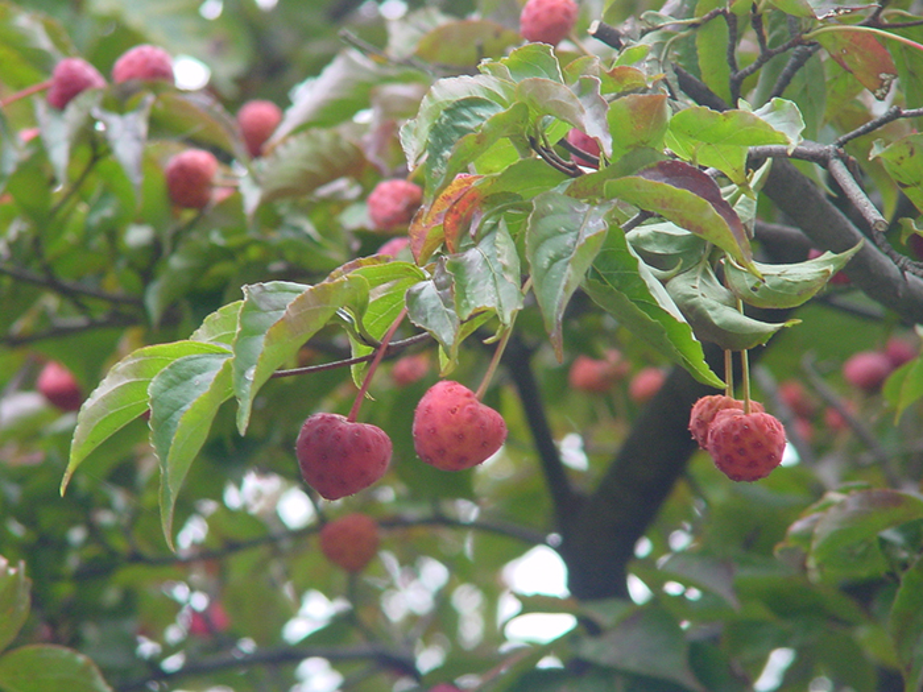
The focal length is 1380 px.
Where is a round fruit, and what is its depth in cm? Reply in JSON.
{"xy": [455, 427], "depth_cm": 32.9}
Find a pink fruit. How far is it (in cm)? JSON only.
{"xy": [340, 455], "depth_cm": 33.4}
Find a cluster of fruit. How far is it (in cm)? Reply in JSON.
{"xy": [737, 436], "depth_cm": 33.7}
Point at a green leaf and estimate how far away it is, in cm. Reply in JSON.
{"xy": [185, 419], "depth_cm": 29.9}
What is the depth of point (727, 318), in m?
0.312
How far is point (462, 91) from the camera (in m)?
0.319
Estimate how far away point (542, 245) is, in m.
0.297
